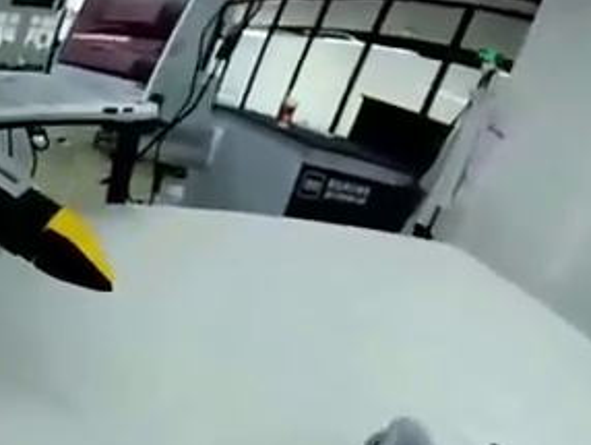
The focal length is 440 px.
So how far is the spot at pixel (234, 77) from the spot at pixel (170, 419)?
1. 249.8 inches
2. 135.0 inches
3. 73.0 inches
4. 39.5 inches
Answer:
1.
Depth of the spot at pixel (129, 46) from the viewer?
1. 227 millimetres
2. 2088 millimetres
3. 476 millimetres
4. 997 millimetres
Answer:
3.
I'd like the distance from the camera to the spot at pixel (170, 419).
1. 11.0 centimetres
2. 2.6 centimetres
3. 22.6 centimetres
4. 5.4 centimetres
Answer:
3.
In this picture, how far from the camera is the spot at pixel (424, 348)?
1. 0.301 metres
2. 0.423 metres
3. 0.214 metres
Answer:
2.
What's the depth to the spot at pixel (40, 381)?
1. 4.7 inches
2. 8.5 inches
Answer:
2.
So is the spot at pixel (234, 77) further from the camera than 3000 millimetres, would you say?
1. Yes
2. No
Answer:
1.
